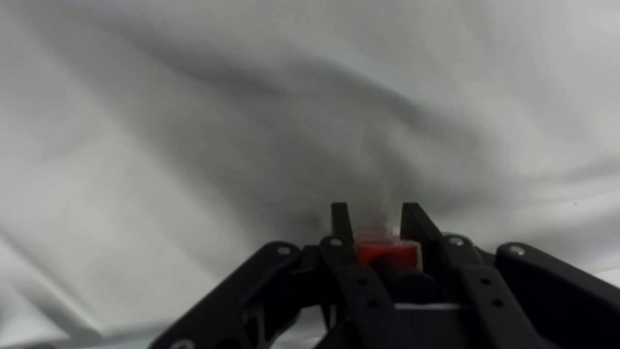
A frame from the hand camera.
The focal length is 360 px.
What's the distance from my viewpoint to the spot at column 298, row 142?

Approximately 17.4 centimeters.

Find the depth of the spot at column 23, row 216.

Its depth is about 18.3 centimeters.

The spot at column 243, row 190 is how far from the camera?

The camera is 17.9 centimeters from the spot at column 243, row 190.

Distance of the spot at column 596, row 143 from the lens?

I'd estimate 17.3 centimeters.

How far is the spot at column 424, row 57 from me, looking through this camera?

Looks like 16.5 centimeters.

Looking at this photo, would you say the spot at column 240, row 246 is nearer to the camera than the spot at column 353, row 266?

no

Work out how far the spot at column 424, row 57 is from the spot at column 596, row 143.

Straight line: 9.5 centimeters.

